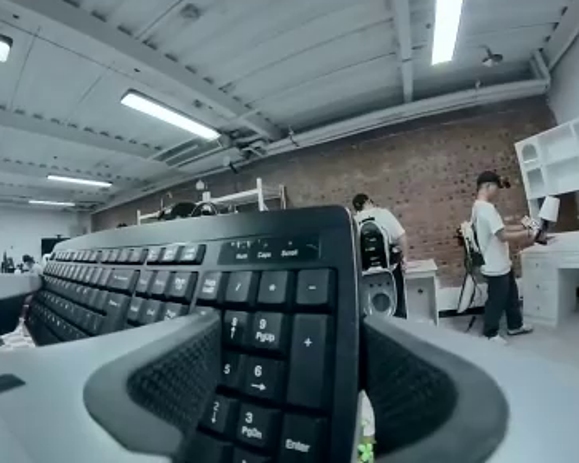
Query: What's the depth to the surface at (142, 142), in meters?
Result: The camera is 3.31 m from the surface at (142, 142).
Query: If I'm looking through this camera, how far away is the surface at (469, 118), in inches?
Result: Roughly 97 in from the viewpoint.
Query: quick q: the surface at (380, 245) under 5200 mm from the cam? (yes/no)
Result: yes
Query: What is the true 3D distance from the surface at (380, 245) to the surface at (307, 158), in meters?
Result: It's about 1.90 m.
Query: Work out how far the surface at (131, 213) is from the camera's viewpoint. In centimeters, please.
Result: The depth is 482 cm.
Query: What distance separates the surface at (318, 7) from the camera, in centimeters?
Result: About 137 cm.
